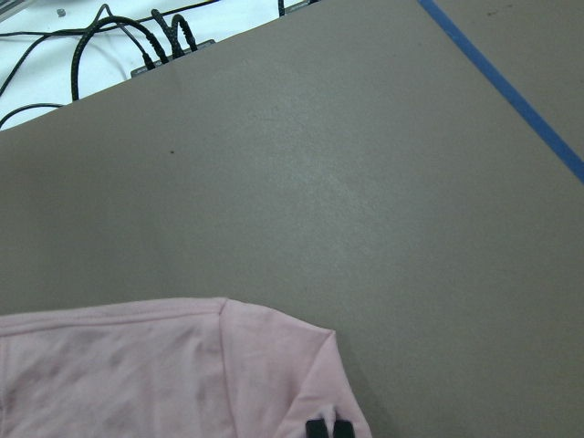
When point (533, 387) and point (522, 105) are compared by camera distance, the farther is point (522, 105).
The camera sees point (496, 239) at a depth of 9 inches.
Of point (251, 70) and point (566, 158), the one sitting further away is point (251, 70).
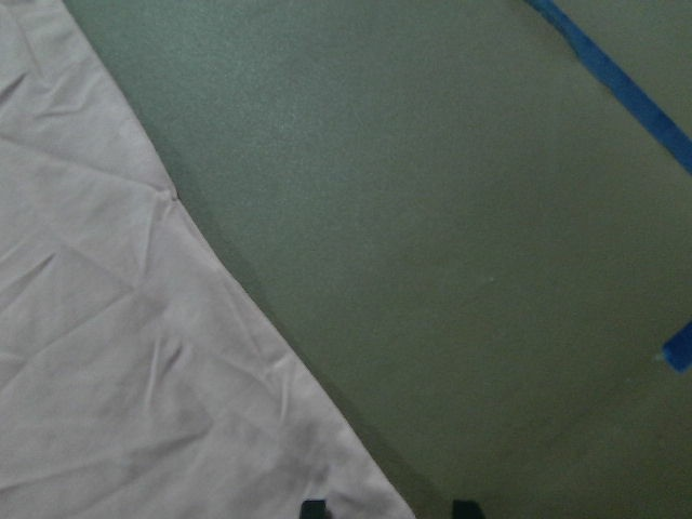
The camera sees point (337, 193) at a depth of 7 inches.
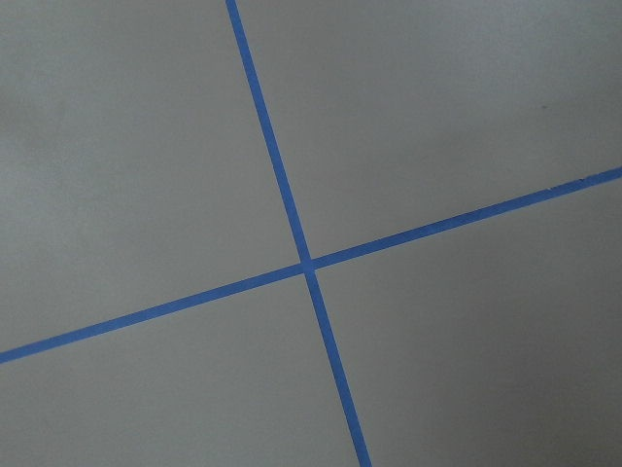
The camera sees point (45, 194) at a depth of 18 inches.
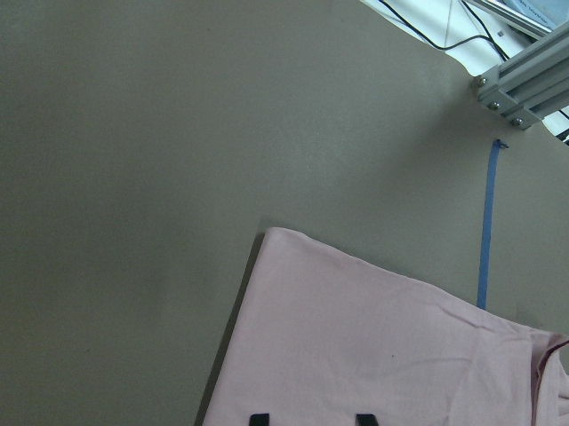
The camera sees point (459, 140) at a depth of 15 inches.
